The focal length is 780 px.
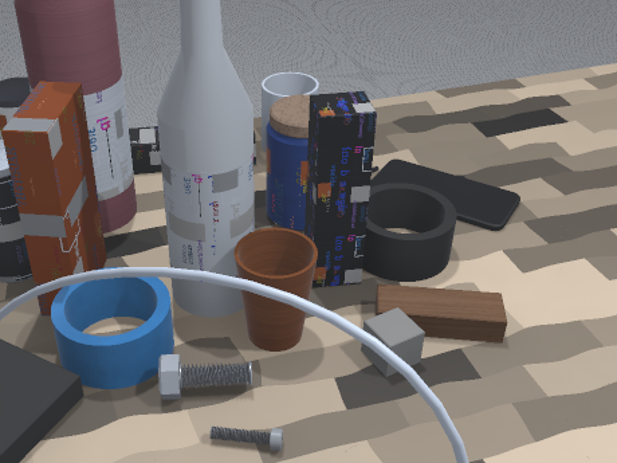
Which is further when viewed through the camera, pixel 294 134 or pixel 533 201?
pixel 533 201

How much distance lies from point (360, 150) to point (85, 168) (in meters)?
0.236

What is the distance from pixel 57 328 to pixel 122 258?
0.161 metres

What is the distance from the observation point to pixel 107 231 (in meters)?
0.786

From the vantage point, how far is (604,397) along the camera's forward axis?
636mm

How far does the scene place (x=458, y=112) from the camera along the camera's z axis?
102.3cm

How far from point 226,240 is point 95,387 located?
0.158 meters

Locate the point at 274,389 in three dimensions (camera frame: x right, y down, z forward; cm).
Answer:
(-2.8, 12.6, 62.5)

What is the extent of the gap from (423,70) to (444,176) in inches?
80.23

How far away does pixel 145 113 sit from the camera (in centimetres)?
252.3

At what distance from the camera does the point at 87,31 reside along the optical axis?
2.183 feet

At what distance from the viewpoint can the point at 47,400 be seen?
1.867 ft

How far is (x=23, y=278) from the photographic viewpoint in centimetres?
71.3

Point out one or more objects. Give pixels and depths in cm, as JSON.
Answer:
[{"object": "bolt", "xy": [197, 376], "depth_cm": 60.6}, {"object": "cup", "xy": [275, 259], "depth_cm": 66.6}]

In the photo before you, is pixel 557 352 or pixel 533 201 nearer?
pixel 557 352

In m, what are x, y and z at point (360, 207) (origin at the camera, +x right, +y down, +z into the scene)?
(0.044, -0.021, 0.684)

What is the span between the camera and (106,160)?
0.742 metres
